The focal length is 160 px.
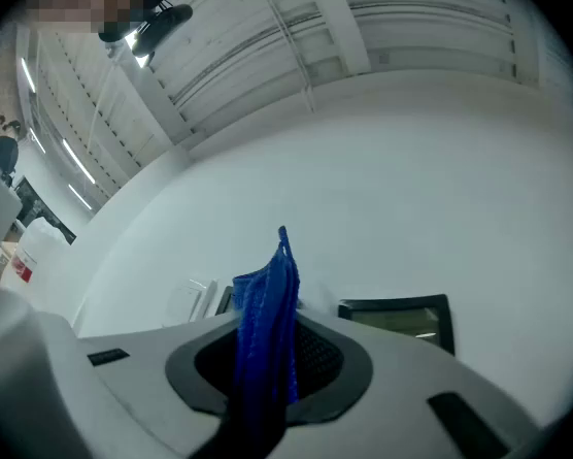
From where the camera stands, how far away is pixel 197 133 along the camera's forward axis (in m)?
1.393

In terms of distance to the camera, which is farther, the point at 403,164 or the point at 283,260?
the point at 403,164

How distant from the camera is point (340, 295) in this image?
0.130 m

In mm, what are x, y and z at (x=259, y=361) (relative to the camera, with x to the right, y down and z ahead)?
(-14, 70, 67)

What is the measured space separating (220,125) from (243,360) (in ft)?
6.213

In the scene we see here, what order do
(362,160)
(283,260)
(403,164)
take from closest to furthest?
(283,260)
(403,164)
(362,160)

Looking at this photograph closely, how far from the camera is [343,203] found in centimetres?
21.1

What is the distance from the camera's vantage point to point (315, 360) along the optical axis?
0.072 meters

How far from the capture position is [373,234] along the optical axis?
158 mm

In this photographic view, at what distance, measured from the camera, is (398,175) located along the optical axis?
0.203 m

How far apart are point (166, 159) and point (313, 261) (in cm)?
161.8

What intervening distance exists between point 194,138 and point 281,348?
1.907 m

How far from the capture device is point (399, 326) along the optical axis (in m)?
0.085

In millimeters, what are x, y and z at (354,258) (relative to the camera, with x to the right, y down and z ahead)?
(68, 29, 149)

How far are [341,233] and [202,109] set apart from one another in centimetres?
190.9

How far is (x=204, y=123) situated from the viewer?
1.387 metres

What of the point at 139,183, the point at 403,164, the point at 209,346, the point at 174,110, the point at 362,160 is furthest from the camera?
the point at 174,110

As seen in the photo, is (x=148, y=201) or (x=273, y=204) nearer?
(x=273, y=204)

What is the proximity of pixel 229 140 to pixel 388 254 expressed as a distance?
4.412ft

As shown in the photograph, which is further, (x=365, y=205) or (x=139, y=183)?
(x=139, y=183)

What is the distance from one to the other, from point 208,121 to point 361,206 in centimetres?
186.9

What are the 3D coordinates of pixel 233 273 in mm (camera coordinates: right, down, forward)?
(-72, 61, 201)

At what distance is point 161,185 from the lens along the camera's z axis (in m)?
1.096
